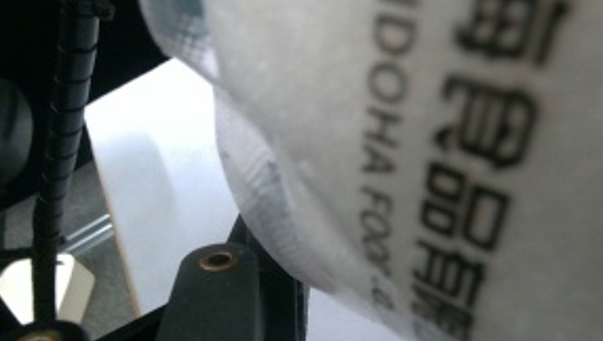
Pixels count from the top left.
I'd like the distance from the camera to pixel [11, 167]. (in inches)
8.8 inches
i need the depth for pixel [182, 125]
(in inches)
12.7 inches
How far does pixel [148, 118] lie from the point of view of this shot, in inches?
13.3 inches
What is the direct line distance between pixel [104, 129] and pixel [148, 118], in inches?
1.4 inches
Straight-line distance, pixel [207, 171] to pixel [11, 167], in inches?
4.0 inches
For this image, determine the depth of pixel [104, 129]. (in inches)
13.7 inches
